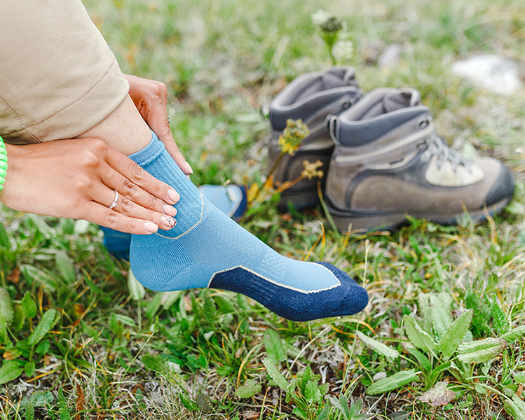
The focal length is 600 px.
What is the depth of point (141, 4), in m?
1.589
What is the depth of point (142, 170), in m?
0.637
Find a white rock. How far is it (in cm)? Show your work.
Pixel: (491, 73)
Edge pixels: (452, 64), (522, 82)
Apparent span = √((522 - 452)² + (82 - 64)²) = 72 px
Physical span ≈ 15.0 cm
Depth = focal length · physical span / apparent span = 600 · 15.0 / 72 = 125.0 cm
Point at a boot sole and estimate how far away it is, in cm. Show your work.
Pixel: (401, 218)
Edge pixels: (335, 222), (506, 205)
Apparent span = √((506 - 335)² + (222 - 205)²) = 172 px
Physical span ≈ 25.8 cm
Depth = focal length · physical span / apparent span = 600 · 25.8 / 172 = 90.0 cm
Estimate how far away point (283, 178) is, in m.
0.942
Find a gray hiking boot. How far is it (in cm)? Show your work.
Pixel: (404, 168)
Edge pixels: (336, 148), (509, 199)
Apparent span = √((509 - 336)² + (199 - 148)²) = 180 px
Physical span ≈ 26.6 cm
Depth = focal length · physical span / apparent span = 600 · 26.6 / 180 = 88.7 cm
